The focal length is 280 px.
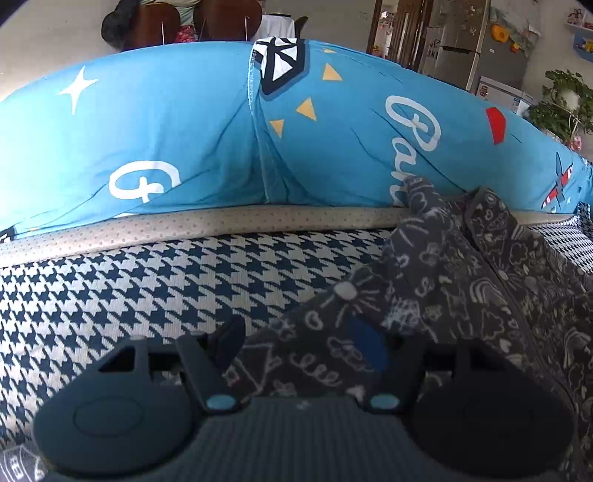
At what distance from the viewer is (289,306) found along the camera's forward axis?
7.98 inches

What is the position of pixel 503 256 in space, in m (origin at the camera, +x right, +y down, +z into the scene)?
(0.235, 0.000, 0.263)

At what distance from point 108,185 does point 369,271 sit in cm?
25.4

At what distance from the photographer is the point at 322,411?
5.9 cm

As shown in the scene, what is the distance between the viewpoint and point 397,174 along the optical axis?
0.30 metres

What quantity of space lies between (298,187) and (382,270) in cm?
12.1

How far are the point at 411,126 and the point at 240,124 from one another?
0.19m

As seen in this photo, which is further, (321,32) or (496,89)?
(321,32)

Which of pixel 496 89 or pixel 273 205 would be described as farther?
pixel 496 89

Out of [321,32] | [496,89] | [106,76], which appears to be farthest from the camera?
[321,32]

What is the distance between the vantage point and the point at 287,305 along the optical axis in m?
0.20

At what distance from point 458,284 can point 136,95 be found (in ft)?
1.09

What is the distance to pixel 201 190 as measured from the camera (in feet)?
0.81

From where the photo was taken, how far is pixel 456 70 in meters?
1.66

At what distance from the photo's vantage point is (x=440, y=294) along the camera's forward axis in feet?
0.63

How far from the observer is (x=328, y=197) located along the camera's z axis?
0.928 feet

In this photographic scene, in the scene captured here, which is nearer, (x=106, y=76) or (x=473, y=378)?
(x=473, y=378)

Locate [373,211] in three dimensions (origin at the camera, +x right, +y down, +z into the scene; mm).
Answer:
(77, -49, 292)

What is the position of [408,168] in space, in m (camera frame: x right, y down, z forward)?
(0.123, -0.102, 0.296)

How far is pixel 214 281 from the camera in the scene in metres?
0.21

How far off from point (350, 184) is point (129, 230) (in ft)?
0.75

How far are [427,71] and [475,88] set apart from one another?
848 mm

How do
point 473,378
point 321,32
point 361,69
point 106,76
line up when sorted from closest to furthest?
point 473,378, point 106,76, point 361,69, point 321,32
